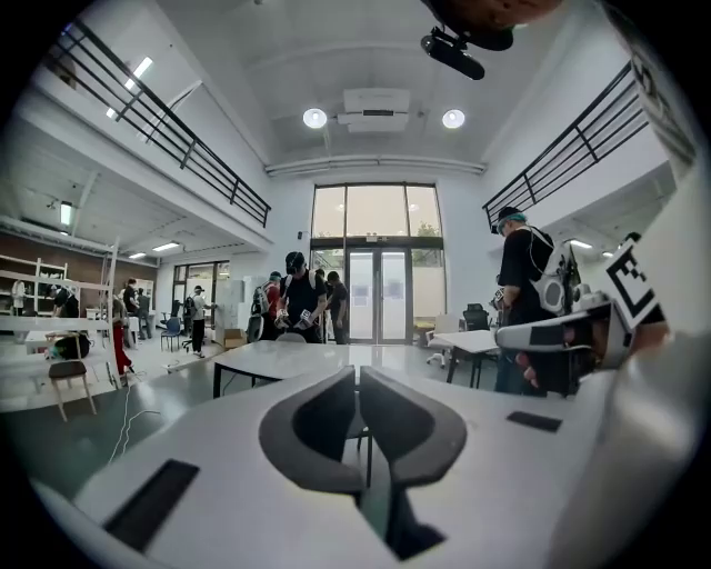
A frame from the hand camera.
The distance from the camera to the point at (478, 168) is 380 cm.
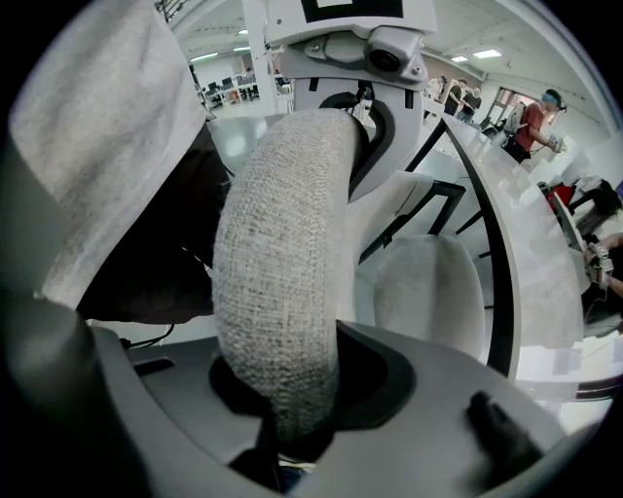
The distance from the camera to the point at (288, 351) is 8 cm.
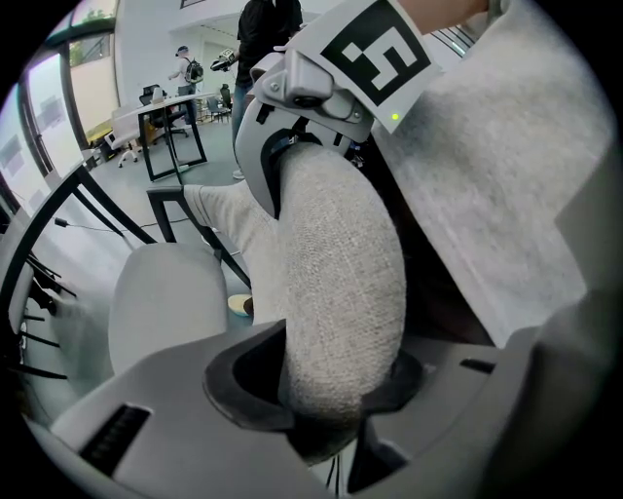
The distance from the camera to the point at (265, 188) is 14 cm.
